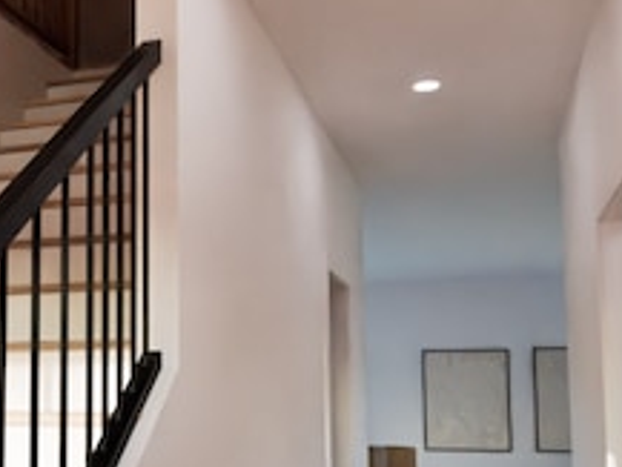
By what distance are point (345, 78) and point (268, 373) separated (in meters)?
1.34

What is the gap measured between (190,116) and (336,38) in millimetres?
1193

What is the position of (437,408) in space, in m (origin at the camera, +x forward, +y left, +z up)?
(10.33, -1.33, -1.93)

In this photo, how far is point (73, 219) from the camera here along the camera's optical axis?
2.79 meters

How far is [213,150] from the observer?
8.45 feet

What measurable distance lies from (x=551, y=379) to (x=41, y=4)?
7505mm

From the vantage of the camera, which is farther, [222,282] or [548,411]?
[548,411]

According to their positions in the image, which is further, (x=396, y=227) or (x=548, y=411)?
(x=548, y=411)

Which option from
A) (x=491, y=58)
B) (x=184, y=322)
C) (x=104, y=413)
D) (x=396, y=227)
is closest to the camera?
(x=104, y=413)

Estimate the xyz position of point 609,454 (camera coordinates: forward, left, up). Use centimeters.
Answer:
(345, -103, -79)

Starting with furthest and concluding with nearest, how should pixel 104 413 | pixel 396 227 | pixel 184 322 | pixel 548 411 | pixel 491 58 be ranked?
1. pixel 548 411
2. pixel 396 227
3. pixel 491 58
4. pixel 184 322
5. pixel 104 413

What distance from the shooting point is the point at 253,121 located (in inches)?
121

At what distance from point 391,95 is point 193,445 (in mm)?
2250

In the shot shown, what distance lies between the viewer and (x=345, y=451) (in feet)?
16.9

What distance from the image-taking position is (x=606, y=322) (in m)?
3.44

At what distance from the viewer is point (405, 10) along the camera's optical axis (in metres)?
3.23

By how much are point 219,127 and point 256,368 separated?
81 centimetres

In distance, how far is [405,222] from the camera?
22.7 ft

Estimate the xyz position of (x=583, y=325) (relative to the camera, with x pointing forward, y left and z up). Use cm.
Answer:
(407, -110, -39)

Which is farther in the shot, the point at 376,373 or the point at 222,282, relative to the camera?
the point at 376,373

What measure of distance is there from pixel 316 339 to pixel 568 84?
146 cm

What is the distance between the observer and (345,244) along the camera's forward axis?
5.12 m

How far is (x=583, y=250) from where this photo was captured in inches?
156
